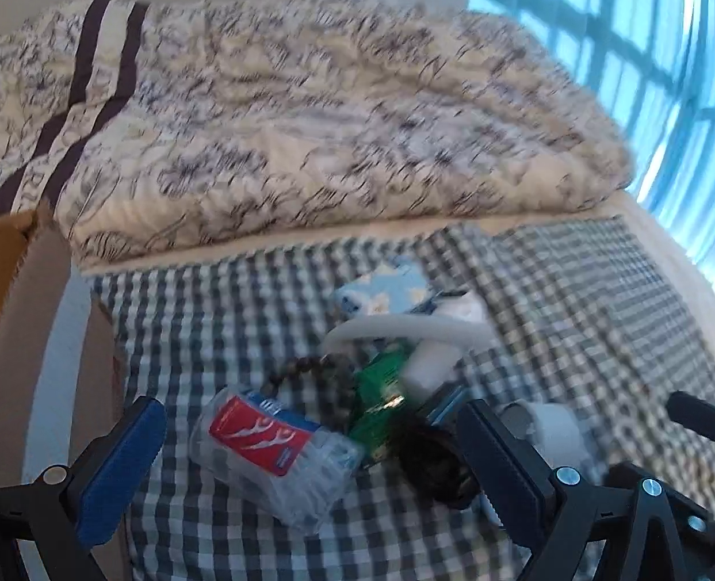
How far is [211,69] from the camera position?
497 mm

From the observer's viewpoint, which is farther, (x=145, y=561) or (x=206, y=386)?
(x=206, y=386)

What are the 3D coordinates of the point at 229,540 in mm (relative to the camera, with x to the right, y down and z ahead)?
(-71, 150, 163)

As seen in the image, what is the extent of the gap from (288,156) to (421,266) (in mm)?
178

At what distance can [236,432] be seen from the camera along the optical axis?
0.551 ft

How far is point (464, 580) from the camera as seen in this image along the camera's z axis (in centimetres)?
15.9

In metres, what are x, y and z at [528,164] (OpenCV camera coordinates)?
(0.224, -0.160, 0.399)

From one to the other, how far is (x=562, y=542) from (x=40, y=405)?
0.614 feet

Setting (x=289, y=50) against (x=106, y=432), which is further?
(x=289, y=50)

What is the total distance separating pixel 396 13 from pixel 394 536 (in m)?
0.77

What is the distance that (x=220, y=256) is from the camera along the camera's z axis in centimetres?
34.2

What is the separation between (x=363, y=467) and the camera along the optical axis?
0.702ft

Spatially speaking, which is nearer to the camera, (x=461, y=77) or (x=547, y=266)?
(x=547, y=266)

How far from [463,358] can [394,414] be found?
9.6 centimetres

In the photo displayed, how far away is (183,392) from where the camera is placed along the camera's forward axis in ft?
0.77

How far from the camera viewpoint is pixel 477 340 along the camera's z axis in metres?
0.24

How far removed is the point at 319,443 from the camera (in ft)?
0.57

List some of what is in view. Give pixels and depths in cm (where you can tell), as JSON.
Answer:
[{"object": "checked cloth", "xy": [583, 309], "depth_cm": 31.9}, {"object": "clear plastic bottle", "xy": [275, 450]}, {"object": "green packet", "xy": [382, 395], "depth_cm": 21.5}, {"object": "pale blue packet", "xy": [385, 291], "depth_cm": 29.5}, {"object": "flowered quilt", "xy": [295, 107], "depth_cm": 43.4}, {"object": "open cardboard box", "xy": [19, 320], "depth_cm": 10.2}]
